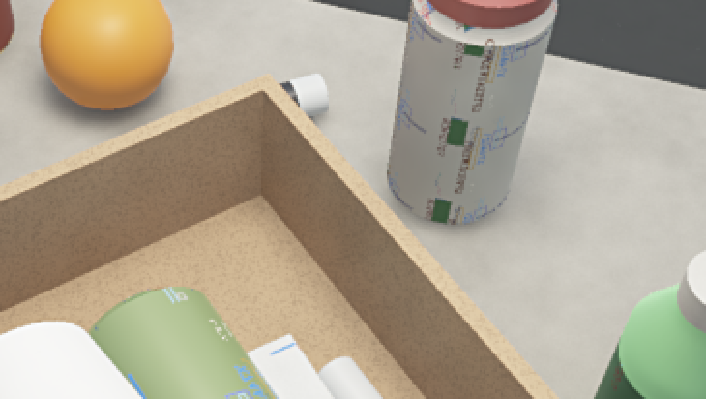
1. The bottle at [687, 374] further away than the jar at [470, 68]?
Nope.
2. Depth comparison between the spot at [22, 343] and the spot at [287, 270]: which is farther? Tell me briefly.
Farther: the spot at [287, 270]
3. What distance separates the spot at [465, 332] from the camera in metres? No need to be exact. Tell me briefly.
Depth: 0.48 m.
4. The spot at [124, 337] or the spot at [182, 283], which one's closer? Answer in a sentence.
The spot at [124, 337] is closest.
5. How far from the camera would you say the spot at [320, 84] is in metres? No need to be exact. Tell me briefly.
Estimated at 0.64 m.
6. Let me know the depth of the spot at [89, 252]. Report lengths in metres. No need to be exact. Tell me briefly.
Approximately 0.56 m.
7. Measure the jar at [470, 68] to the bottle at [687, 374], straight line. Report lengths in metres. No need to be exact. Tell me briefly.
0.16 m
